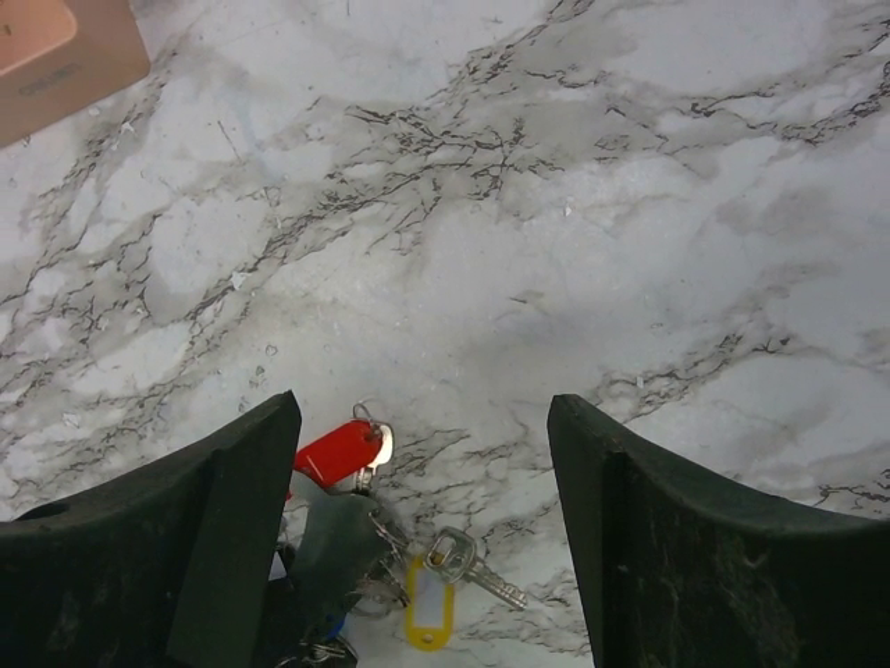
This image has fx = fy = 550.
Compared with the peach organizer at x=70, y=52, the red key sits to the right in the photo.
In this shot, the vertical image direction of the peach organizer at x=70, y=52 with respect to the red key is up.
